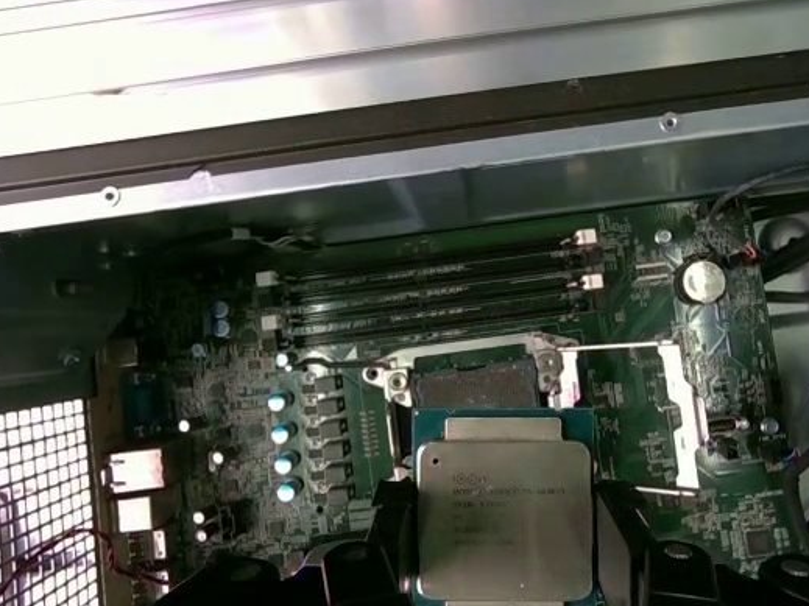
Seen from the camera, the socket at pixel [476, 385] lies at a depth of 0.29m.
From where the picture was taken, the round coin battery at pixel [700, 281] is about 0.29m away.
